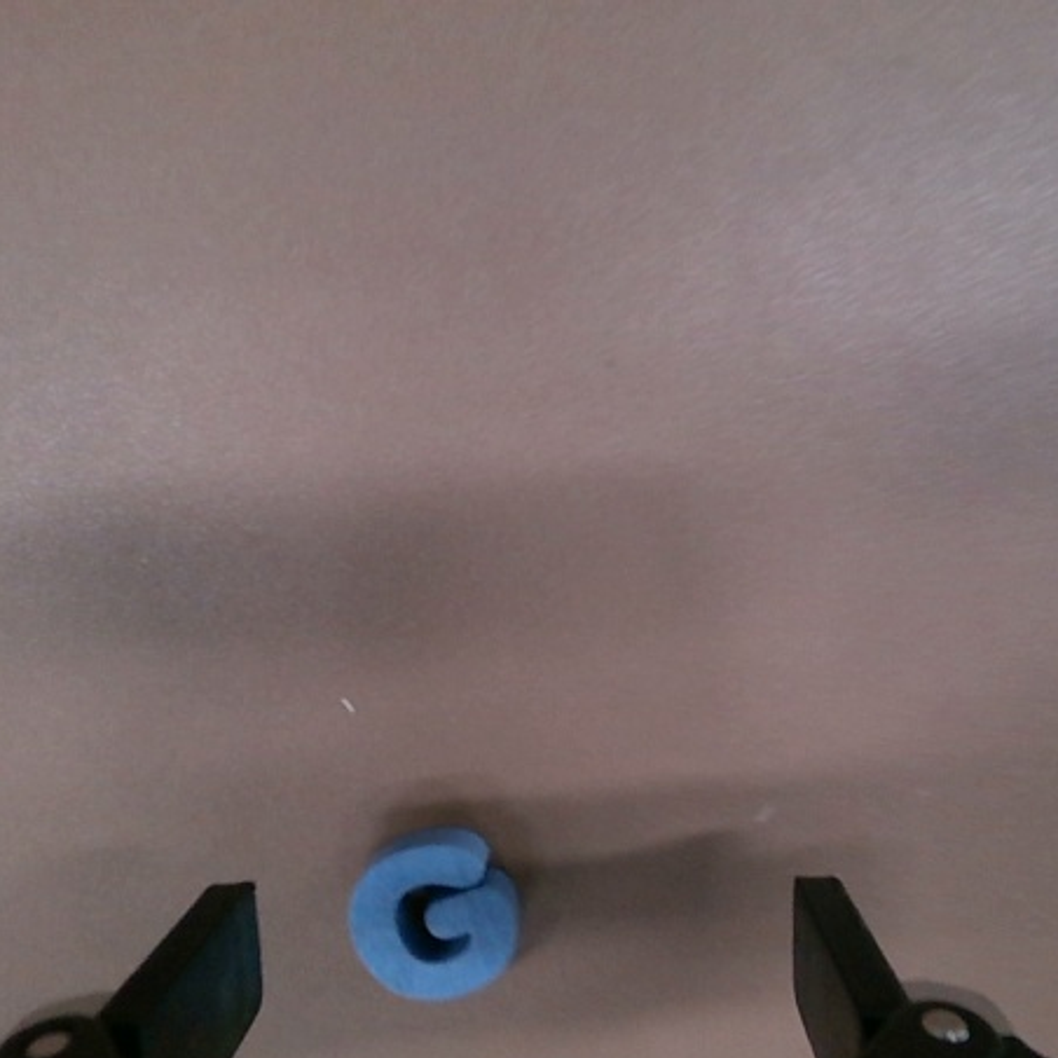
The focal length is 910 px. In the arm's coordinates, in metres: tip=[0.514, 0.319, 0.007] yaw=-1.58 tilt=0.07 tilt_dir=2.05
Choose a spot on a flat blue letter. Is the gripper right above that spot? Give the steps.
Flat blue letter: pixel (434, 914)
Going straight down, the gripper lands at: (533, 864)
Error right in the picture ≈ -0.018 m
Error up in the picture ≈ -0.006 m
Picture right, in the arm's axes = (cos(yaw), sin(yaw)) = (cos(-1.58), sin(-1.58)) = (-0.009, -1.000)
Picture up, in the arm's axes = (-sin(yaw), cos(yaw)) = (1.000, -0.009)
Move = error right · picture right + error up · picture up = -0.018 · (-0.009, -1.000) + (-0.006) · (1.000, -0.009) = (-0.006, 0.018) m
New position = tip + move = (0.514, 0.319) + (-0.006, 0.018) = (0.508, 0.337) m
Length of the move = √((-0.006)² + 0.018²) = 0.019 m
Lined up (within 0.02 m)? 0.019 < 0.02, so yes
